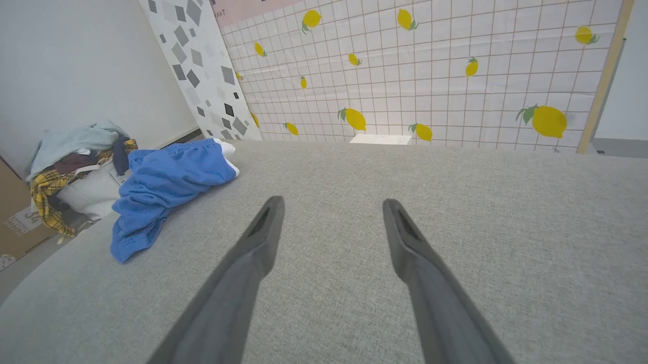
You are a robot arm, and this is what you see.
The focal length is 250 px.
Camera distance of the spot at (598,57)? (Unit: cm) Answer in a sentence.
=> Along the camera's viewing axis, the spot at (598,57) is 53.2 cm out.
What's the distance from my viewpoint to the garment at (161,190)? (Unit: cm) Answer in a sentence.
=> The camera is separated from the garment at (161,190) by 32.6 cm.
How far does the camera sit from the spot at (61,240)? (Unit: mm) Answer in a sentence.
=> From the viewpoint of this photo, the spot at (61,240) is 1127 mm away.
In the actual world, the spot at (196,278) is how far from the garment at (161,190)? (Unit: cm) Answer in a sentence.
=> Measured in 3D, the distance from the spot at (196,278) to the garment at (161,190) is 14.9 cm.
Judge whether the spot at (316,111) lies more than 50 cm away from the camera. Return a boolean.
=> True
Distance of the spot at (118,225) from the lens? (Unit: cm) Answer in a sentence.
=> Looking through the camera, the spot at (118,225) is about 30.5 cm away.
